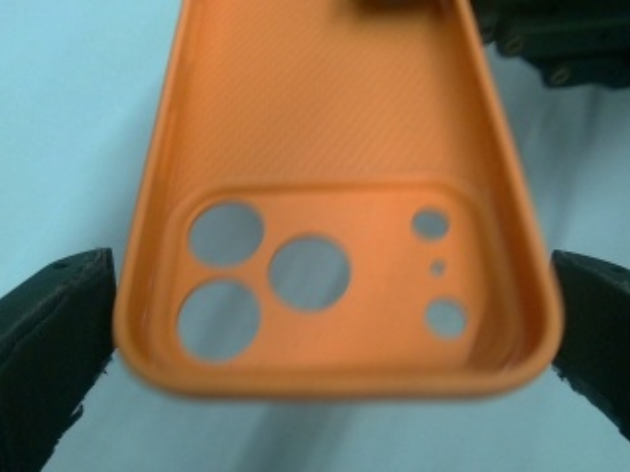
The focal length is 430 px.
What is the depth separation between point (x=377, y=77) and point (x=32, y=77), the farther of the two, in centimetres?

7.7 centimeters.

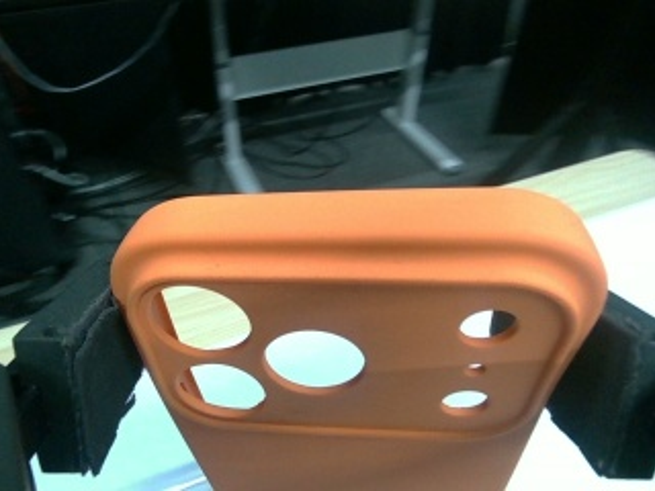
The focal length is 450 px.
What is the depth separation between the orange phone case at (x=344, y=297) and point (x=330, y=150), the farther of the two, in centimetres?

174.6 centimeters.

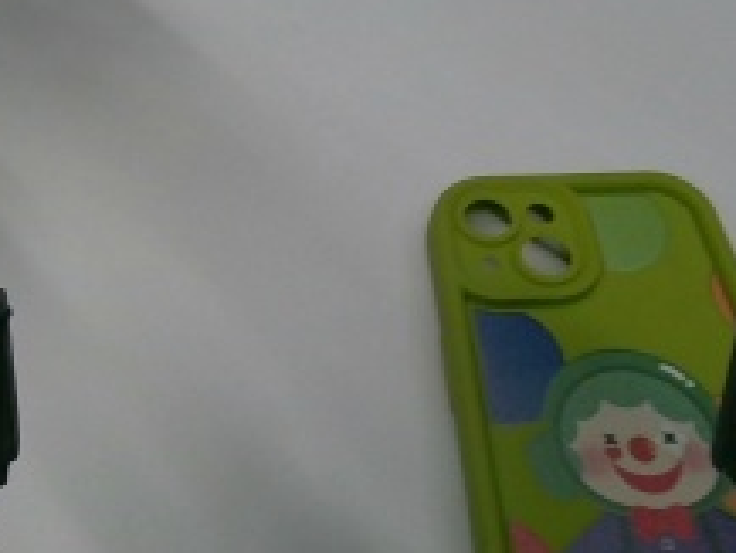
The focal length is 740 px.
What is the depth separation between point (x=659, y=480) and point (x=171, y=290), the farther of the two, in centimetres?

3.4 centimeters.

